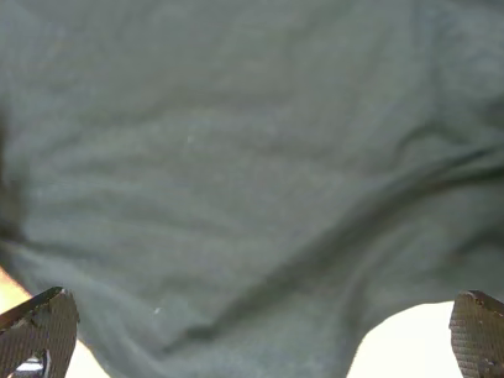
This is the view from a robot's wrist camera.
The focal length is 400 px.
**Would moving the gripper 9.1 cm in its pointing direction leave it still before the black fabric at pixel x=311, y=134?**
Yes

**Should the TCP slide left or right to align with the black fabric at pixel x=311, y=134?**
right

